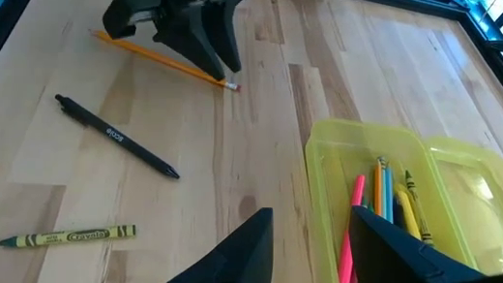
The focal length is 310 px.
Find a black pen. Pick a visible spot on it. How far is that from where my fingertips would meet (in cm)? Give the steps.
Where the fingertips would meet: at (311, 220), depth ≈ 10.9 cm
Black pen: at (116, 136), depth ≈ 29.6 cm
Ahead = object depth − fingertip depth = 29.6 − 10.9 = 18.7 cm
Right of the fingertips ≈ -16.7 cm
Down from the fingertips ≈ -4.7 cm
Distance = √(ahead² + right² + down²) = √(18.7² + (-16.7)² + (-4.7)²) = 25.5 cm
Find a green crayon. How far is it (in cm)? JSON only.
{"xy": [68, 236], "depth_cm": 24.0}
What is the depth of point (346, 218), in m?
0.323
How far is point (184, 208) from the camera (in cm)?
28.2
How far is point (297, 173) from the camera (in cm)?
33.6
